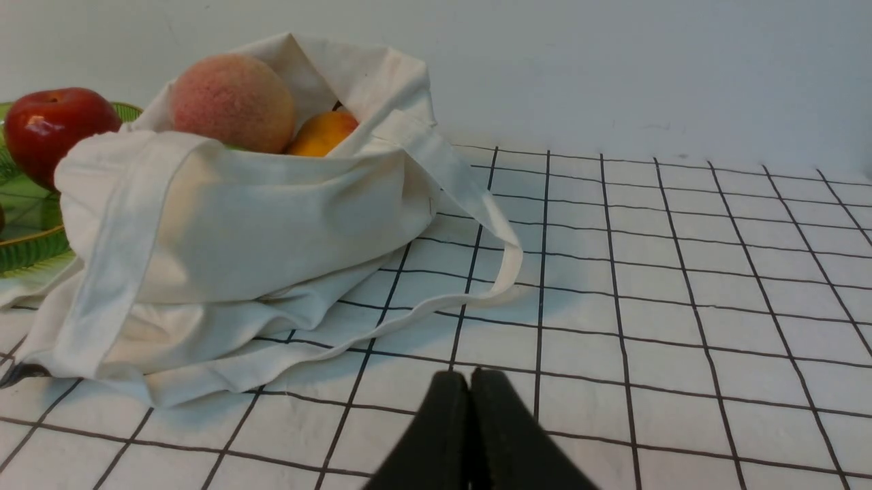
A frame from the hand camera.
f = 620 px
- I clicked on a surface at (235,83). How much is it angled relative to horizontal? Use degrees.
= 36
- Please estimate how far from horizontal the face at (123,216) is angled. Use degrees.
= 55
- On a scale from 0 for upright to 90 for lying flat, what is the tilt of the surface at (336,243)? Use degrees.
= 4
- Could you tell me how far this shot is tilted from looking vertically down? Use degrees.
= 56
